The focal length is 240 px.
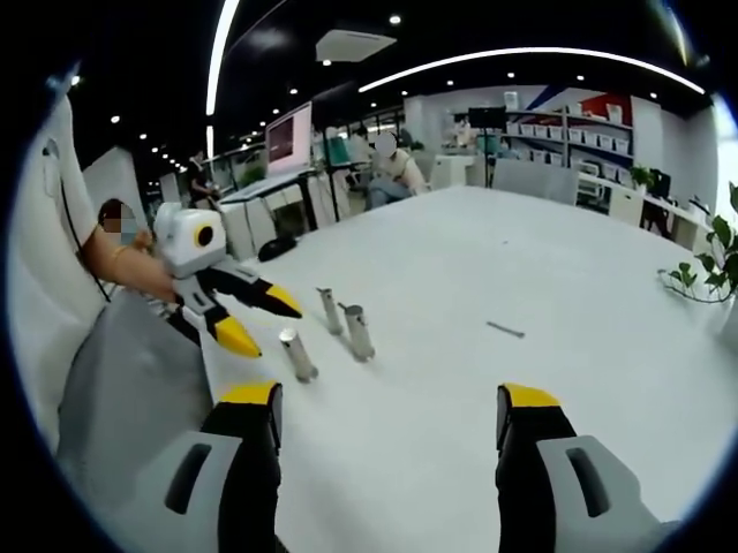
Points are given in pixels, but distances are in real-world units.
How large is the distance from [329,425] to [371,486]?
0.238ft

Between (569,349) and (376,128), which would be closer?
(569,349)

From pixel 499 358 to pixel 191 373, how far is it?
1.318 ft

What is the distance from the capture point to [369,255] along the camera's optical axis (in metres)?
0.502

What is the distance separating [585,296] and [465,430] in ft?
0.973

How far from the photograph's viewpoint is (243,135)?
4.174 m

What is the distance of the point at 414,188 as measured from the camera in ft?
7.358

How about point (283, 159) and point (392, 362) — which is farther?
point (283, 159)

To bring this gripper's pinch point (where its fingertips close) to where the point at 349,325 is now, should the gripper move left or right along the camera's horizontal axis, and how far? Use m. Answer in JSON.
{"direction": "left", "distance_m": 0.036}

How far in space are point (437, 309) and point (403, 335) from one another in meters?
0.067

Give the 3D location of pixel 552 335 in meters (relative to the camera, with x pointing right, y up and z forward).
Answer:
(0.211, -0.068, 0.244)

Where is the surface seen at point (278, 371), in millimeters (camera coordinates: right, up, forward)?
(-122, -107, 255)

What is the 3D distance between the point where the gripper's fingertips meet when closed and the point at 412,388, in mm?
109

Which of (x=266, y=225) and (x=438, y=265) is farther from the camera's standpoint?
(x=266, y=225)

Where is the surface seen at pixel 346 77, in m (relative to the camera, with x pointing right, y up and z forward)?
(-0.753, 4.270, 3.783)

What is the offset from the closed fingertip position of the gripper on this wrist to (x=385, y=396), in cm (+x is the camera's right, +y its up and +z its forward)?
(-0.1, -5.0, 9.2)

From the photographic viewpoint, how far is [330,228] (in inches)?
27.58

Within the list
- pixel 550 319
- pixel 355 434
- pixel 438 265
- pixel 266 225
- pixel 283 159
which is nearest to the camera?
pixel 355 434

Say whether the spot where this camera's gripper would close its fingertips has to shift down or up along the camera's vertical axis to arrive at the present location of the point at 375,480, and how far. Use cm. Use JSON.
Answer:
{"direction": "down", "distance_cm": 9.5}

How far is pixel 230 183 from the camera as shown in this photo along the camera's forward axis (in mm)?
4165

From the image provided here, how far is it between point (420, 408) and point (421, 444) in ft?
0.122

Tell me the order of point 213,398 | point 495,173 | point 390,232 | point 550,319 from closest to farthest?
point 213,398 → point 550,319 → point 390,232 → point 495,173

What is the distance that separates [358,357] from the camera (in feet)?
0.876

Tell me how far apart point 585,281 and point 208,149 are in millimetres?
6232

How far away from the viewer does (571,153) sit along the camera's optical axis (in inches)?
123.77

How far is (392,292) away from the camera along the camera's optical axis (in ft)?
1.233

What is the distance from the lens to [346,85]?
1469 millimetres
